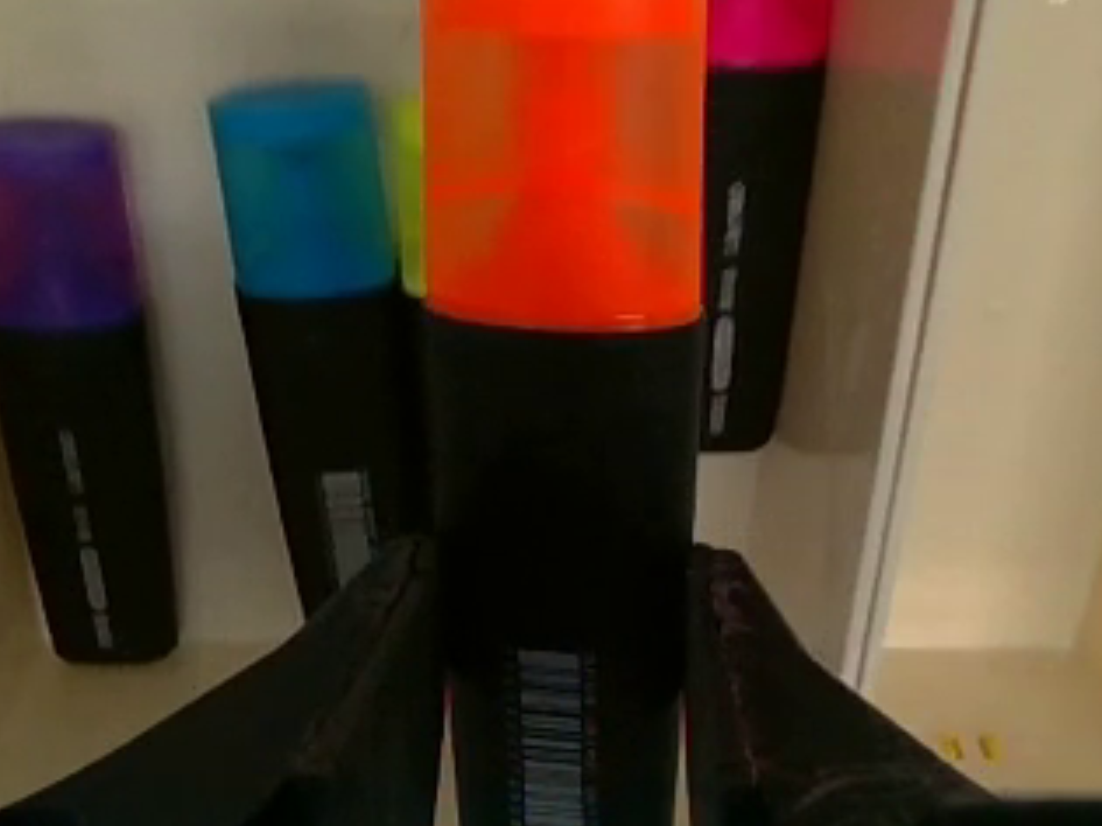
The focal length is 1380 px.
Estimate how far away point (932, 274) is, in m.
0.18
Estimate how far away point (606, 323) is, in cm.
12.5
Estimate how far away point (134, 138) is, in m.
0.23
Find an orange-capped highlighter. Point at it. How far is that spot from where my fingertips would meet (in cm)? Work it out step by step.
Where the fingertips would meet: pixel (567, 577), depth: about 14.9 cm
Orange-capped highlighter: pixel (561, 68), depth: about 11.7 cm
Ahead = object depth - fingertip depth = 11.7 - 14.9 = -3.2 cm
Right of the fingertips: about 0.1 cm
Down from the fingertips: about -4.7 cm
Distance = sqrt(ahead^2 + right^2 + down^2) = sqrt((-3.2)^2 + 0.1^2 + (-4.7)^2) = 5.7 cm
